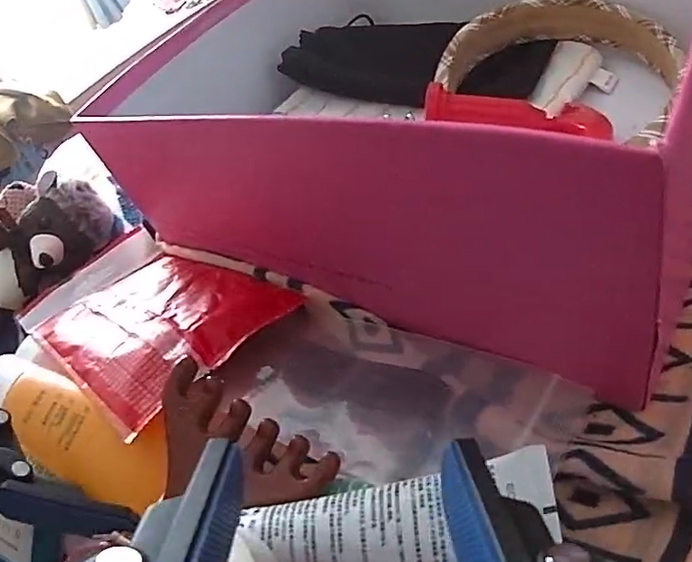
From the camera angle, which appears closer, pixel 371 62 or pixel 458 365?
pixel 458 365

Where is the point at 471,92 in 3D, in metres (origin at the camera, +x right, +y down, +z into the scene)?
(0.068, -0.104, 0.291)

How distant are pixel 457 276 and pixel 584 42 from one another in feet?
0.752

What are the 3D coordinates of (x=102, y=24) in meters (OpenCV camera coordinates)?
(-1.069, -1.155, 2.137)

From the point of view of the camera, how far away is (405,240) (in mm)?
172

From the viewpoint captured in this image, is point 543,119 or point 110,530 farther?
point 543,119

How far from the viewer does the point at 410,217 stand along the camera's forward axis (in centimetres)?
16.1

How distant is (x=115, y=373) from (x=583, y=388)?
18.0 cm

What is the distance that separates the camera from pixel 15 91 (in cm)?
178.0

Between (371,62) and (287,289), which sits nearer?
(287,289)

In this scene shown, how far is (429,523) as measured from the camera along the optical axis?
0.132 meters

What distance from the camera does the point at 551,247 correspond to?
134 millimetres

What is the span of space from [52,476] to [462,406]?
0.566 ft

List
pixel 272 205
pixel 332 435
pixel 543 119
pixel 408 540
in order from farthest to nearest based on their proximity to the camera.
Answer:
pixel 543 119 > pixel 272 205 > pixel 332 435 > pixel 408 540

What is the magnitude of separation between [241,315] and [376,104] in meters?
0.168

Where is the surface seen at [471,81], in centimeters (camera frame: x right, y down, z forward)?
(7.0, -11.4, 29.7)

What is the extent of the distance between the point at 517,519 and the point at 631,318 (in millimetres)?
74

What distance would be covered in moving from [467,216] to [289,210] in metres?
0.078

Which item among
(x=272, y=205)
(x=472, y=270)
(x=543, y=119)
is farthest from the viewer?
(x=543, y=119)

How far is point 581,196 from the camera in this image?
11.5 cm

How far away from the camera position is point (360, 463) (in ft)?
0.561

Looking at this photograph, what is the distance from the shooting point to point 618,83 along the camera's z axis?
28.1cm

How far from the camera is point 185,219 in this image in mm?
279
